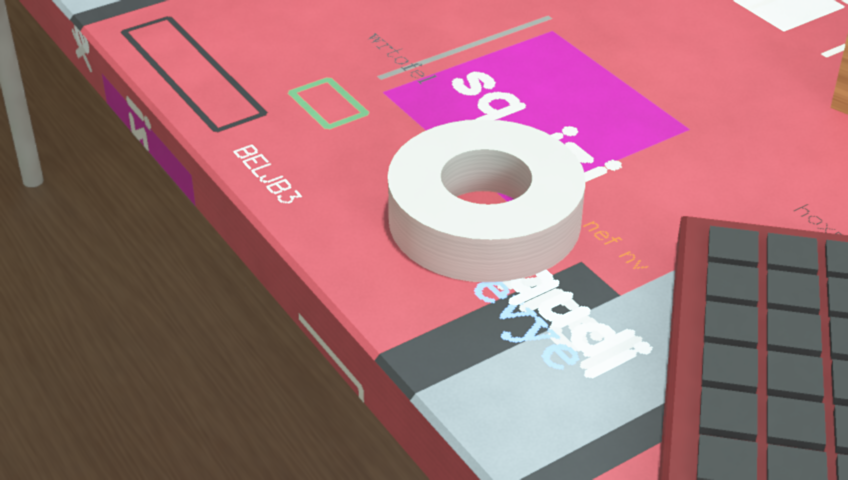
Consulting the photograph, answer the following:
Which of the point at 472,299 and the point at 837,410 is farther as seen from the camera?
the point at 472,299

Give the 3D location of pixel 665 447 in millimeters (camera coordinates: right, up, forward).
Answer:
(69, -59, 391)

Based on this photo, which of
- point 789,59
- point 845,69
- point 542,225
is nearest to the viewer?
point 542,225

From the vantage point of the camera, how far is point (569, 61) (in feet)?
1.870

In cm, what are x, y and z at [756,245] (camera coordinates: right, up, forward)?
(10.9, -0.2, 45.3)

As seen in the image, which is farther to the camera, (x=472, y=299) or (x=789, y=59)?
(x=789, y=59)

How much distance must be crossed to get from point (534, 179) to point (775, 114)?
12.2 cm

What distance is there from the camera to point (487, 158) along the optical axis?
49.3 cm

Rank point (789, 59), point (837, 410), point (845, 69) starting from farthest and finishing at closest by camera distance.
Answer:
1. point (789, 59)
2. point (845, 69)
3. point (837, 410)

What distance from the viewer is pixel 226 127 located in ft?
1.749

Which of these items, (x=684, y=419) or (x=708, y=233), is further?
(x=708, y=233)

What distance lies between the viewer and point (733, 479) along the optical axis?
1.236 feet

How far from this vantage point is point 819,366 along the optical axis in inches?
16.15

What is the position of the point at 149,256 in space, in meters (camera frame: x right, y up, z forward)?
(-0.371, -0.022, 1.861)

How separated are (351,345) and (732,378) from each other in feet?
0.404

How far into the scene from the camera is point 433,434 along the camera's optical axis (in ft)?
1.374

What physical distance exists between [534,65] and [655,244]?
0.120 meters

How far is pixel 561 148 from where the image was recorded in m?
0.491

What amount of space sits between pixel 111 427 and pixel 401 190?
1230 mm

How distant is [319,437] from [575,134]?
1.130m

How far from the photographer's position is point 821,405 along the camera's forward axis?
39.8cm

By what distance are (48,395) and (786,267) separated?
1356mm

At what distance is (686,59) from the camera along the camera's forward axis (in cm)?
57.2
